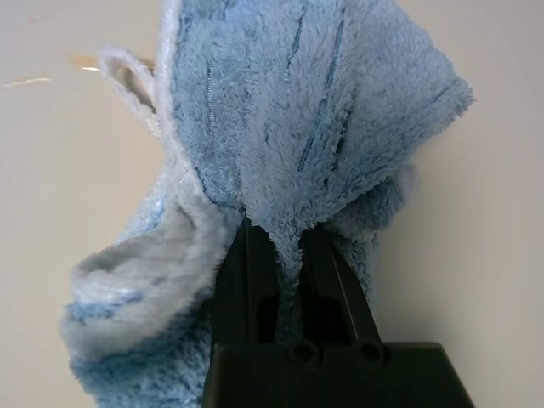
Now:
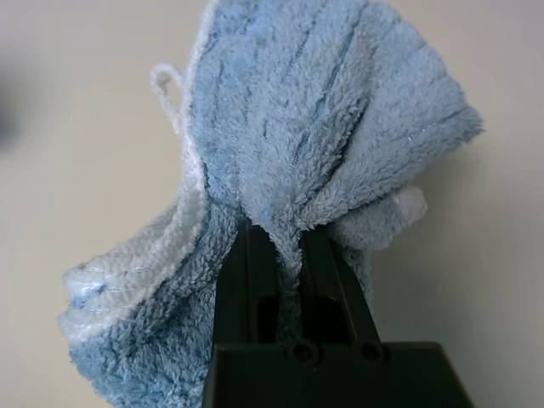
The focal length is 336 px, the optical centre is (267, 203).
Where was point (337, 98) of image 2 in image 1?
moved
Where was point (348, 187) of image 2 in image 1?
moved
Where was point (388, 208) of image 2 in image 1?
moved
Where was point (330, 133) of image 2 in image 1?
moved
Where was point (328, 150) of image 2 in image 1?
moved
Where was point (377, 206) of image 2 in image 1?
moved
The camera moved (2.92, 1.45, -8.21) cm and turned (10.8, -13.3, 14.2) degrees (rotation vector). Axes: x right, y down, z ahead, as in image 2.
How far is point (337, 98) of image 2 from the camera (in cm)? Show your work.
Same point in image 1: it moved, so can't triangulate
Estimated depth ≈ 11.2 cm
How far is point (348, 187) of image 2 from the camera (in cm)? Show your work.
Same point in image 1: it moved, so can't triangulate
Estimated depth ≈ 11.1 cm
